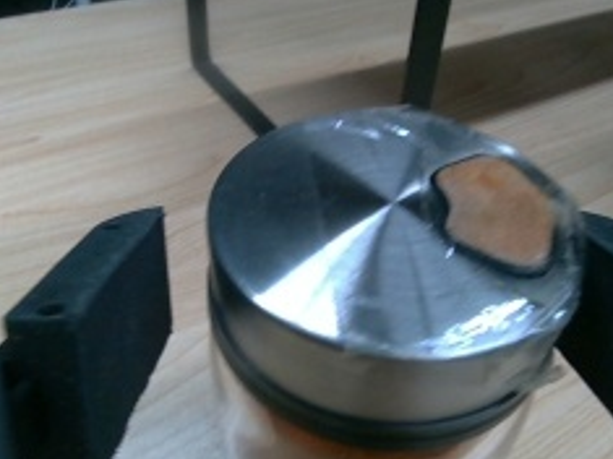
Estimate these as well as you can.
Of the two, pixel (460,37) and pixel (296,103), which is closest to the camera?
pixel (296,103)
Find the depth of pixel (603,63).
31.0 centimeters
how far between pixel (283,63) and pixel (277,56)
1.0 centimeters
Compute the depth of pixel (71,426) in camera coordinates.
6.7 centimeters
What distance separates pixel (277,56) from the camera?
30.0 centimeters
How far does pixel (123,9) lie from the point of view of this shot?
34.7 centimeters
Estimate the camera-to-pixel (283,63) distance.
29.2 centimeters
